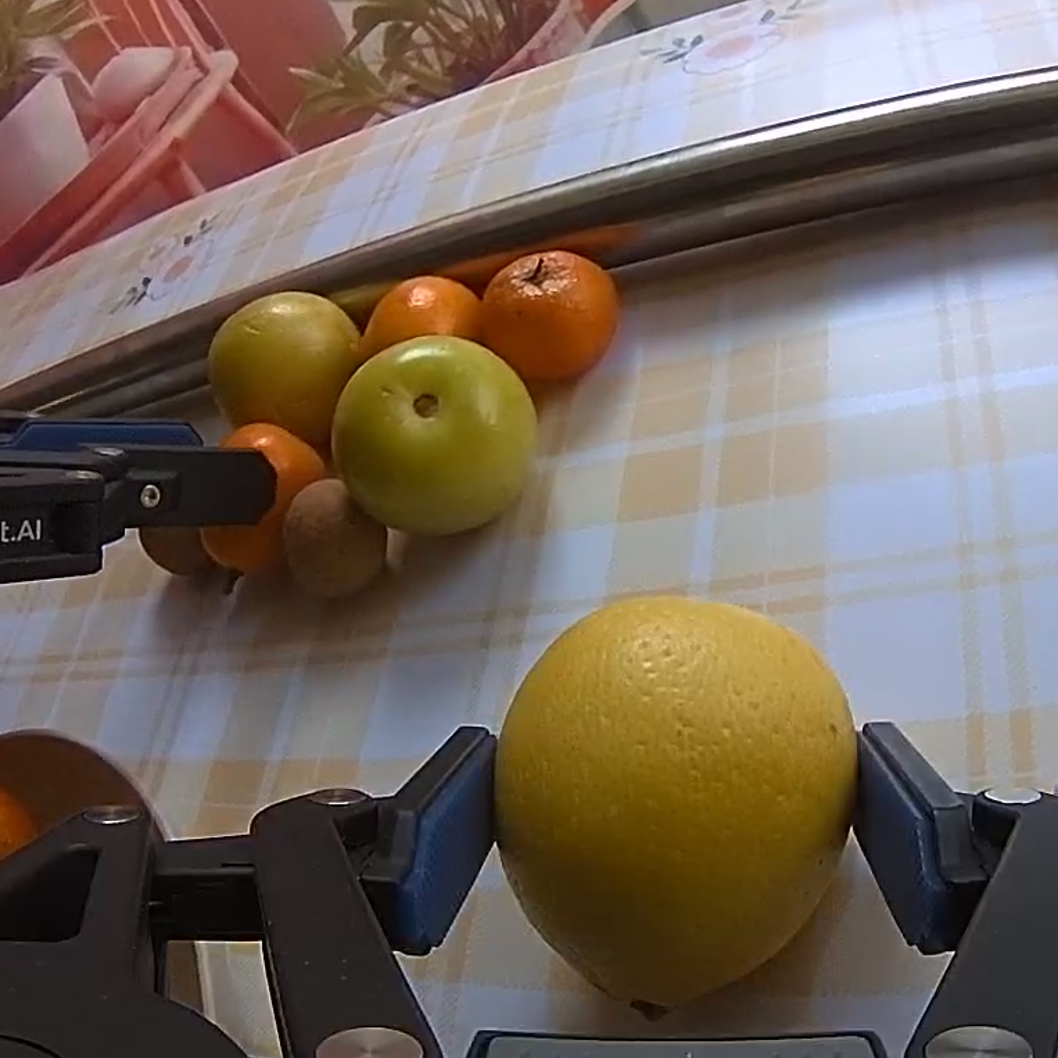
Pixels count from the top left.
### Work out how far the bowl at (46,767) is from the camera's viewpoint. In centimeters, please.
22.6 cm

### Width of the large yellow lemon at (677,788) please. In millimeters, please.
43 mm

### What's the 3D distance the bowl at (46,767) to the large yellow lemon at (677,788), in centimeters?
20.1 cm

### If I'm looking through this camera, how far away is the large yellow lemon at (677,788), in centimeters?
11.4 cm

